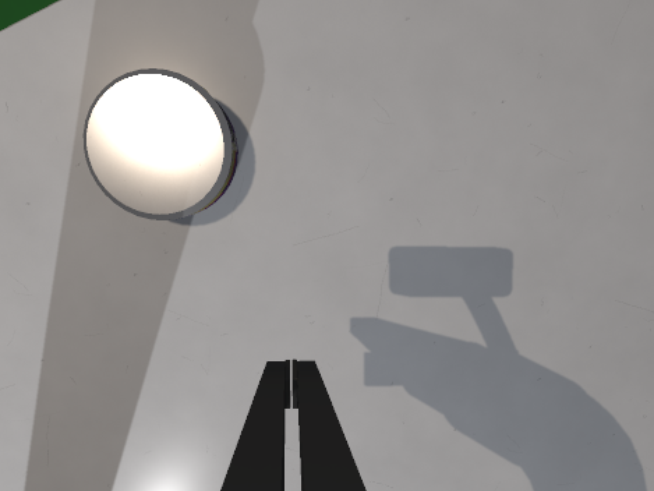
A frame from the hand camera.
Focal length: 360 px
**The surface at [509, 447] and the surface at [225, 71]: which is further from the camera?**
The surface at [509, 447].

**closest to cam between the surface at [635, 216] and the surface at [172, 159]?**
The surface at [172, 159].

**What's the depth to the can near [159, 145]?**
Roughly 20 cm.

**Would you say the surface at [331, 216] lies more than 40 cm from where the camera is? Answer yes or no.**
No.

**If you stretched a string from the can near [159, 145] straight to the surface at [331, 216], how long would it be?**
Roughly 12 cm.

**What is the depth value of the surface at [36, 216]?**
Roughly 23 cm.

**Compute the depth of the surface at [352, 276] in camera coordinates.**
Roughly 26 cm.

